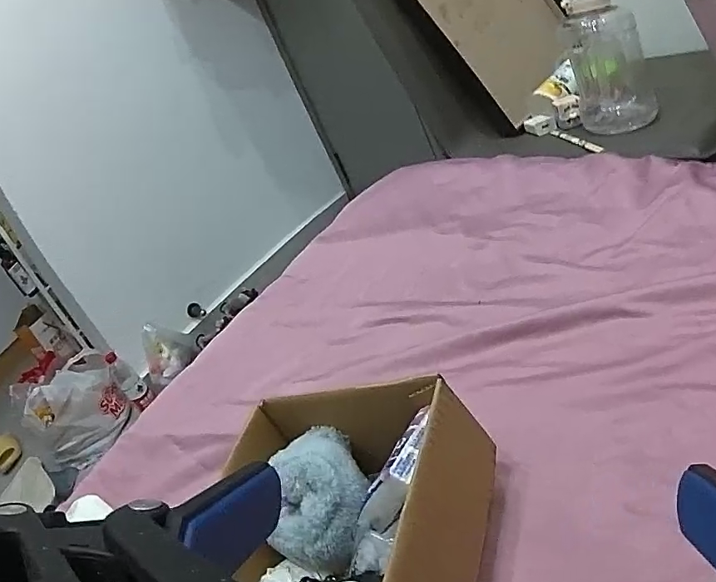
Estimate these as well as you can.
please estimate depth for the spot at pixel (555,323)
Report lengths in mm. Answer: 493 mm
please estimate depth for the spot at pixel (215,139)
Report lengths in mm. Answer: 1703 mm
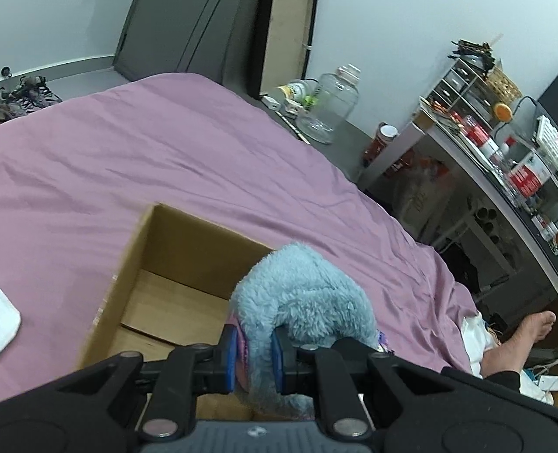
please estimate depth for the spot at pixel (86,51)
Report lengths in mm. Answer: 1214 mm
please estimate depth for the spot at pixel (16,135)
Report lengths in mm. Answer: 337 mm
